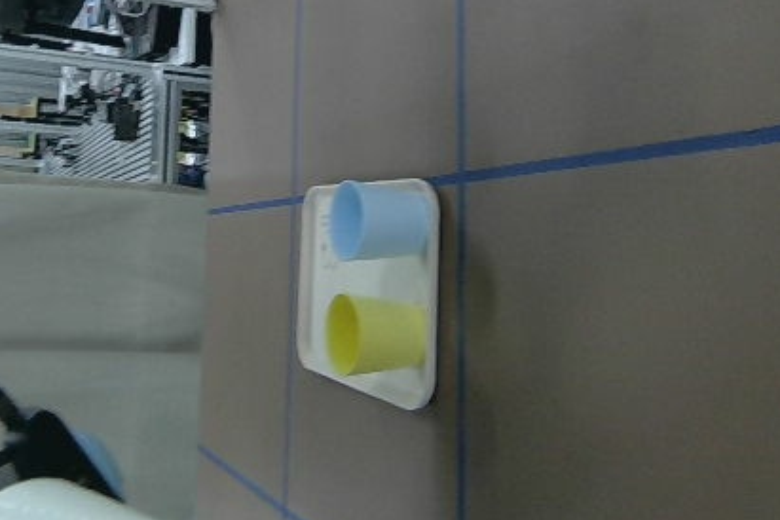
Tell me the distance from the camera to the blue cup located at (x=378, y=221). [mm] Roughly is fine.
798 mm
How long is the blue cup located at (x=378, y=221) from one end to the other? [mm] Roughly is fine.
96 mm
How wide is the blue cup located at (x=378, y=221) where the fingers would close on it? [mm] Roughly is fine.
65 mm
